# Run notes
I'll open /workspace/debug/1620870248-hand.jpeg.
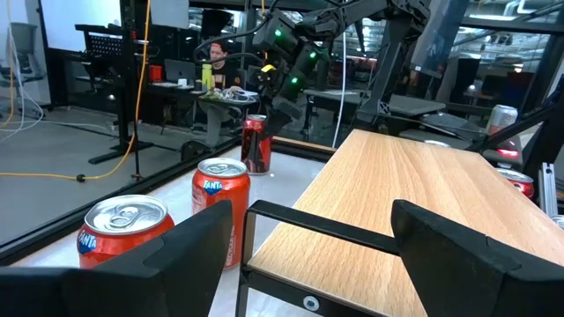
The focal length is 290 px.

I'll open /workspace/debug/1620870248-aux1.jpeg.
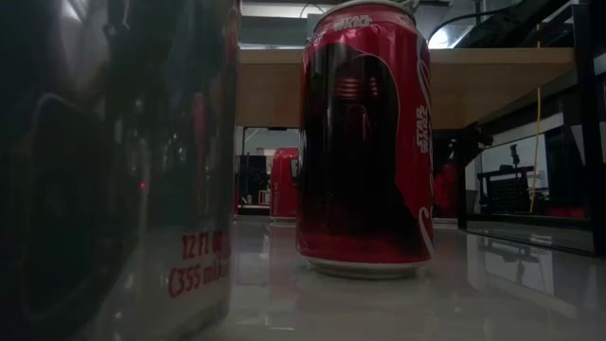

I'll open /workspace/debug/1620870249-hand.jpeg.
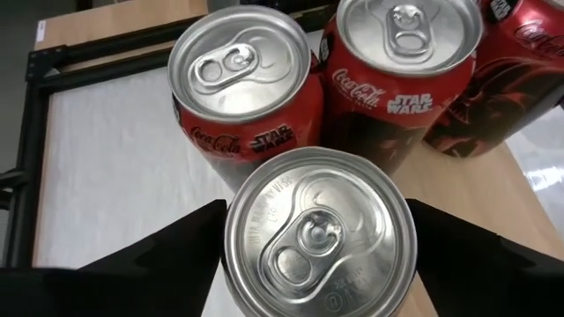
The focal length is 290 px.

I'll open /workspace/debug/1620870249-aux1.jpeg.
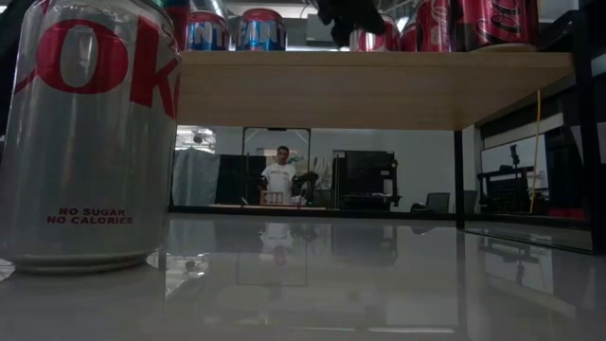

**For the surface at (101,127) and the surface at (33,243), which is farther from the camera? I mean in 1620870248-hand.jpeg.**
the surface at (101,127)

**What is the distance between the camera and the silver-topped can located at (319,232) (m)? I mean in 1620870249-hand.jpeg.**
0.080 meters

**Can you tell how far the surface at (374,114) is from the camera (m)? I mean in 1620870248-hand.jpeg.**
0.675 meters

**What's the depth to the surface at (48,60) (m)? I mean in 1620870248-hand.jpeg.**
3.362 meters

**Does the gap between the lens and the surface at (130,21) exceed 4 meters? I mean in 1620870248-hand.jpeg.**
nope

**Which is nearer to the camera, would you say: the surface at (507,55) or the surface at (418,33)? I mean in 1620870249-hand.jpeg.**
the surface at (418,33)

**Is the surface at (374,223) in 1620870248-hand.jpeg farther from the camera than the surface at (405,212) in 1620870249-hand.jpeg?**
yep

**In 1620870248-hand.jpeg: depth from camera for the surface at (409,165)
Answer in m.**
0.326 meters

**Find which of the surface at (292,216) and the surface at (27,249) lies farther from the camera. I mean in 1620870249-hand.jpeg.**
the surface at (27,249)

